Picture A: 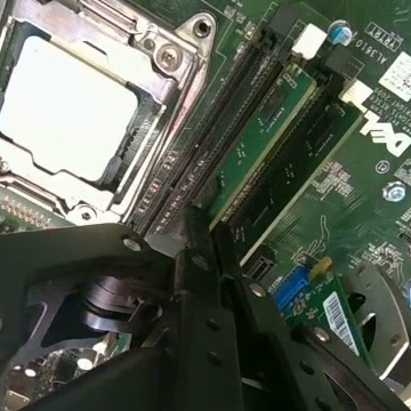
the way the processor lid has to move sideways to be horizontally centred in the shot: right.
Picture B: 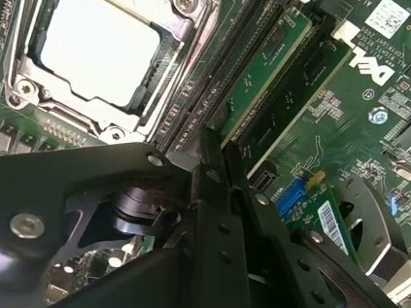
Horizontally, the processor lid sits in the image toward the left.
